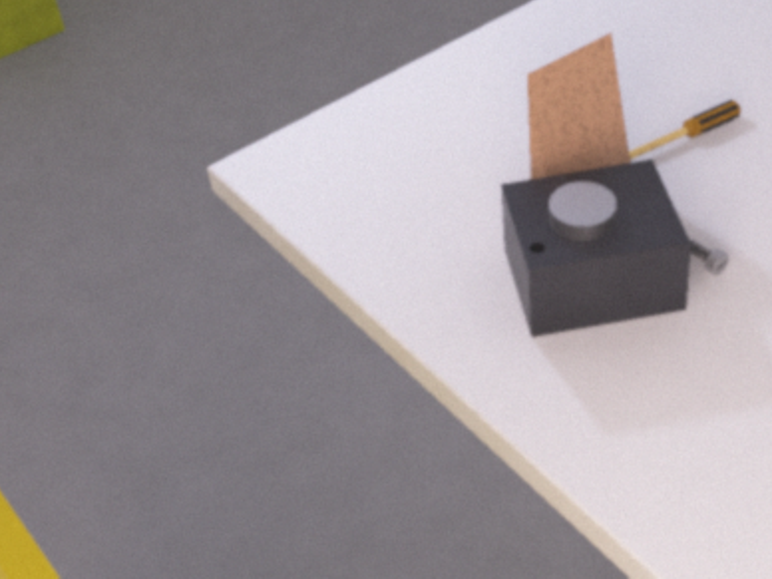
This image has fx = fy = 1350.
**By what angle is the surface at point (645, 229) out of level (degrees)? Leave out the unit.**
0

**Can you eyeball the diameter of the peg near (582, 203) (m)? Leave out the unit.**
0.049

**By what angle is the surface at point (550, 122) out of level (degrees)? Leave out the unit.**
77

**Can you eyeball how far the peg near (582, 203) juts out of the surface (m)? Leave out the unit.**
0.014

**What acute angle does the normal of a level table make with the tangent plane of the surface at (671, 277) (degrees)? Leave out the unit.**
0

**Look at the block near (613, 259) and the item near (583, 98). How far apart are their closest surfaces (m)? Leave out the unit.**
0.010

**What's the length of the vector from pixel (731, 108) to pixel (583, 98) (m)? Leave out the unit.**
0.175

